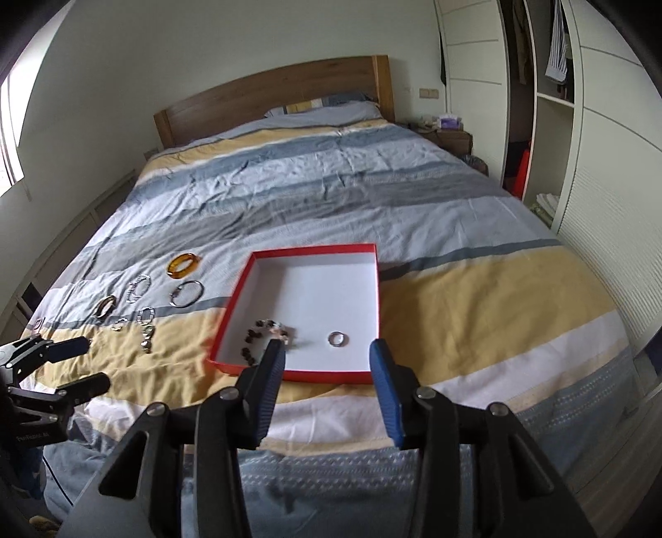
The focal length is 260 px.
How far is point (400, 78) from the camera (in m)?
1.433
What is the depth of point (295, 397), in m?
0.264
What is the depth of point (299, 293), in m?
0.384
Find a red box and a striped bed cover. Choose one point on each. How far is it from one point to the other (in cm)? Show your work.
Red box: at (265, 265), depth ≈ 42.7 cm
Striped bed cover: at (476, 298), depth ≈ 31.1 cm
Gap across the image ≈ 31.8 cm
Depth gap = 42.7 - 31.1 = 11.6 cm
Total distance = sqrt(gap across the image^2 + depth gap^2) = sqrt(31.8^2 + 11.6^2) = 33.8 cm
